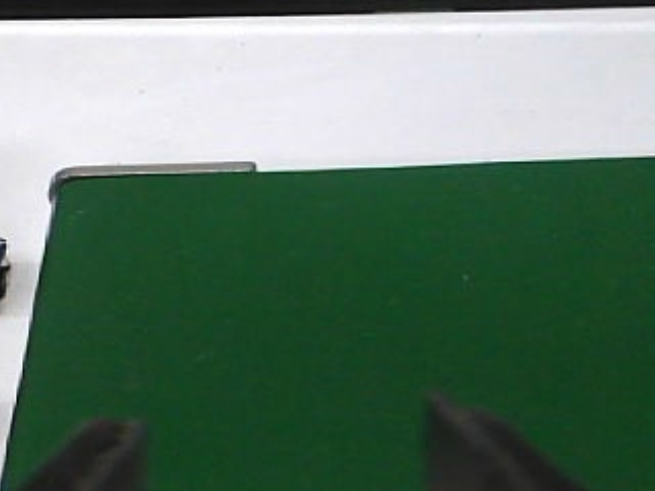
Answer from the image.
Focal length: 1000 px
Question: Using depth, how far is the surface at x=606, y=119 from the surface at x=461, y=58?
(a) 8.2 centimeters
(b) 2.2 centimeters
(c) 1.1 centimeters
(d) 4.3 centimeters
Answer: a

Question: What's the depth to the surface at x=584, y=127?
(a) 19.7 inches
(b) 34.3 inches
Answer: a

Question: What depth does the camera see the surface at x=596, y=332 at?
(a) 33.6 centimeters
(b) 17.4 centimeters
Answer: a

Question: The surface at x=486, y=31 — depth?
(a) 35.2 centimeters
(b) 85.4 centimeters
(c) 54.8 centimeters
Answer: c

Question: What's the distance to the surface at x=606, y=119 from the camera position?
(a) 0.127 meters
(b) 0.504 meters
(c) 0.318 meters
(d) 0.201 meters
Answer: b

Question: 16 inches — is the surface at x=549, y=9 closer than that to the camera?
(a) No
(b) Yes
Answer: a

